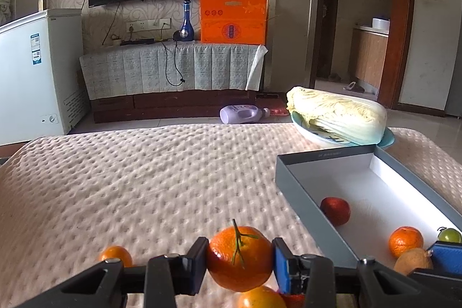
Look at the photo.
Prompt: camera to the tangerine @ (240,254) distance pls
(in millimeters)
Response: 131 millimeters

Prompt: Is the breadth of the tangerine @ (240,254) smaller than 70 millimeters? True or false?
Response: true

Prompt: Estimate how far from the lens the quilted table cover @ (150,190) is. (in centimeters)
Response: 33.5 centimeters

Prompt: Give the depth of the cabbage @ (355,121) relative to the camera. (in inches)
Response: 16.9 inches

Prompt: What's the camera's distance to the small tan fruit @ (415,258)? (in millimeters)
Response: 113 millimeters

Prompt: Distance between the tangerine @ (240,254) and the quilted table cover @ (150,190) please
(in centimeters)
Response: 23.7 centimeters

